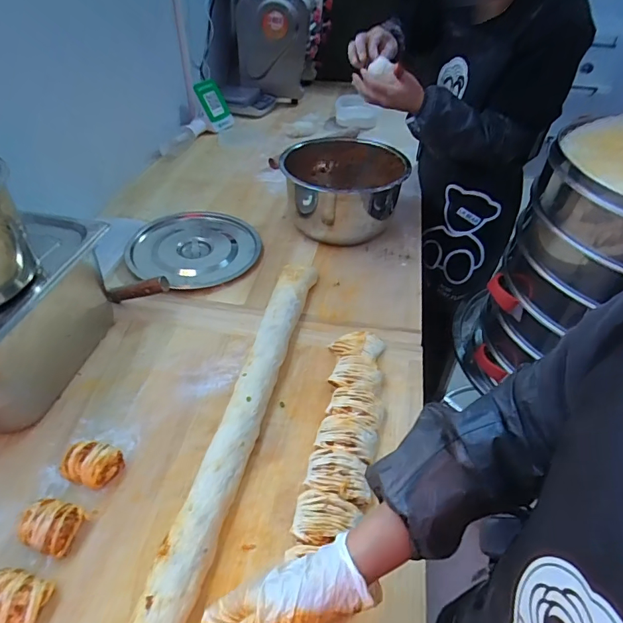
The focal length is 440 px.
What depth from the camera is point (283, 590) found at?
34.2 centimetres

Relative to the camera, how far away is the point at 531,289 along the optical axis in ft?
2.971

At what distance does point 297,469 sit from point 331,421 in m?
0.081

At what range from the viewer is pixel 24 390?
63.5 centimetres

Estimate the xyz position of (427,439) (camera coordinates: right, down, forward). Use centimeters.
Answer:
(10.1, 11.2, 38.7)

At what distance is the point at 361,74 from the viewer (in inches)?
41.01

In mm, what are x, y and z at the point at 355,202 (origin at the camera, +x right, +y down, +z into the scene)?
(95, -235, 953)

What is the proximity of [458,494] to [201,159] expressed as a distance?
4.735 ft

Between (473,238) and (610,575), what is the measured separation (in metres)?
1.071

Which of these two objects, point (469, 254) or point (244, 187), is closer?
point (469, 254)

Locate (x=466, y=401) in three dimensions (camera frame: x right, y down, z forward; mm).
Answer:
(569, 333, 1626)

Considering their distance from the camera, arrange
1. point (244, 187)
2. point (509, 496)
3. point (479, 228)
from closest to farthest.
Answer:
point (509, 496)
point (479, 228)
point (244, 187)

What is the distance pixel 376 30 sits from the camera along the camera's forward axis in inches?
40.32

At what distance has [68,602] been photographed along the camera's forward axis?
0.493 metres

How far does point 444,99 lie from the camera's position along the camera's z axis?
36.04 inches

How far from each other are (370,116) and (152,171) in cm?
89.0

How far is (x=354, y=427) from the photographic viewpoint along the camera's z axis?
2.050 ft

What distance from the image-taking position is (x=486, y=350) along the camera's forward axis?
1.067 metres

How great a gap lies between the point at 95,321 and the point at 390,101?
803 mm

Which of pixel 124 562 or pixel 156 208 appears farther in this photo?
pixel 156 208

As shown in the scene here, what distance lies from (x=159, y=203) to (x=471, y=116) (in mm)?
846

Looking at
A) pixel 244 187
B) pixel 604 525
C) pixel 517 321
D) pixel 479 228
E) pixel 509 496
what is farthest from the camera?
pixel 244 187

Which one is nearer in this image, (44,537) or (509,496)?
(509,496)
